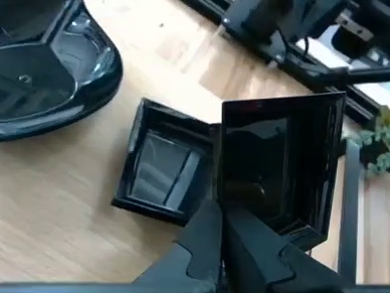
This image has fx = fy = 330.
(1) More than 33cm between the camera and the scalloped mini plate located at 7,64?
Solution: no
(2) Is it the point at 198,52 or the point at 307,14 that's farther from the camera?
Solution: the point at 198,52
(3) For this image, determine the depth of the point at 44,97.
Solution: 17.1cm
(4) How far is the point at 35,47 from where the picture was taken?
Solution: 18.4cm
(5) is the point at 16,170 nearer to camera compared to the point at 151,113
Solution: yes
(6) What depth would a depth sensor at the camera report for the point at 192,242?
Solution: 7.3cm
